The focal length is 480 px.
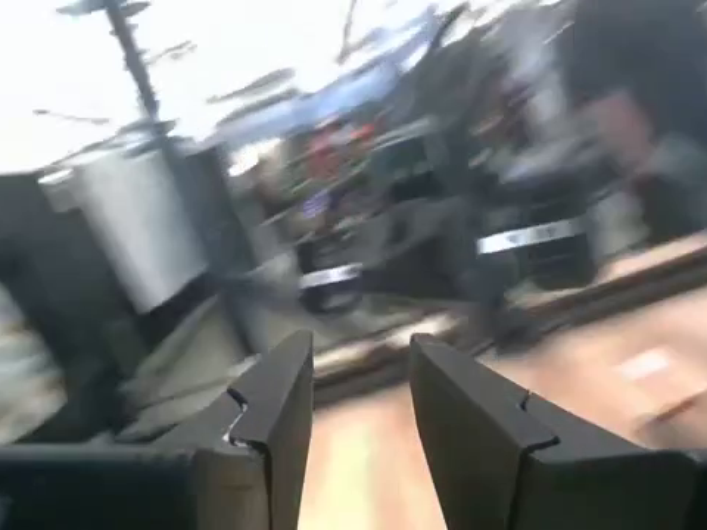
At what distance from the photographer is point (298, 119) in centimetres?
322.7

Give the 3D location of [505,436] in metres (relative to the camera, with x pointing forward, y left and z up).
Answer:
(0.065, -0.020, -0.023)

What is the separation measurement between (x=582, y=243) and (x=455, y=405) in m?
0.212

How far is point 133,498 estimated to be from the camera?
3.4 centimetres

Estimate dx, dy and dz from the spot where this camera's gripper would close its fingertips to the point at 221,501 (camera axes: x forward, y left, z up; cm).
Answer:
(-7.2, 1.3, 0.0)

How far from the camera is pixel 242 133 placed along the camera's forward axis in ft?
10.792

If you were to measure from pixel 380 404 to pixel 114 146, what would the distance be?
3373 millimetres

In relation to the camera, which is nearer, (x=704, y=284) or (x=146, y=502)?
(x=146, y=502)

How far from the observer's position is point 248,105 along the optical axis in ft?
10.682

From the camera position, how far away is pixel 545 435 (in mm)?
63

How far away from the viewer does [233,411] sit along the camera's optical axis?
66 millimetres

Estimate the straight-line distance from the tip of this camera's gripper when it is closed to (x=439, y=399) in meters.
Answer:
0.027

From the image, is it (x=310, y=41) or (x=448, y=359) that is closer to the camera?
(x=448, y=359)

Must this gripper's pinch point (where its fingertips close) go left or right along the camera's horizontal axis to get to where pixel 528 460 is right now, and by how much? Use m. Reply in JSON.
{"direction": "right", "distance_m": 0.019}

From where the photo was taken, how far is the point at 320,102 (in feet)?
10.468

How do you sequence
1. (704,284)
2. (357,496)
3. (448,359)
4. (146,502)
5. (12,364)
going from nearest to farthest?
(146,502) → (448,359) → (357,496) → (704,284) → (12,364)

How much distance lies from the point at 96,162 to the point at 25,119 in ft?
1.662

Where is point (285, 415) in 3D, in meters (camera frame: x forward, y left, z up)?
(0.067, 0.010, -0.021)

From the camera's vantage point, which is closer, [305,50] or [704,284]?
[704,284]

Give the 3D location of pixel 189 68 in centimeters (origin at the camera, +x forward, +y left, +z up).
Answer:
(317.9, 112.2, 134.1)

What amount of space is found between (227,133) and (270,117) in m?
0.326

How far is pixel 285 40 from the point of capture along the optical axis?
318.3cm

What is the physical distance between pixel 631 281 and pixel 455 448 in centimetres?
76.8

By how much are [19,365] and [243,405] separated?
8.714 feet

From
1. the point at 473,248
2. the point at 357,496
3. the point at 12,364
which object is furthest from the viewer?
the point at 12,364

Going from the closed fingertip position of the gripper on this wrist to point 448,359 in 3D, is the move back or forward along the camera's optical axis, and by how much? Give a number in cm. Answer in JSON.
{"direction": "back", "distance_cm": 1.9}

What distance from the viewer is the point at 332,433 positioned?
62.7cm
